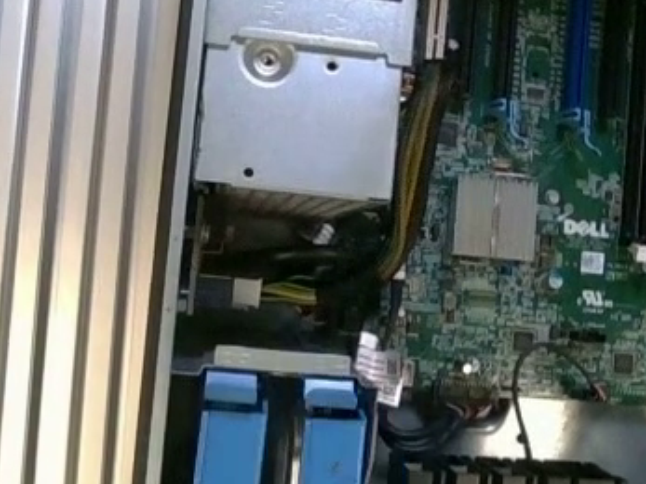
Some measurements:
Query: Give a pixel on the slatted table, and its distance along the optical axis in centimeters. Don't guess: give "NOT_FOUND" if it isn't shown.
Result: (32, 151), 37.9 cm
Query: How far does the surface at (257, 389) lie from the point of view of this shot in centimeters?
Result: 24.0 cm
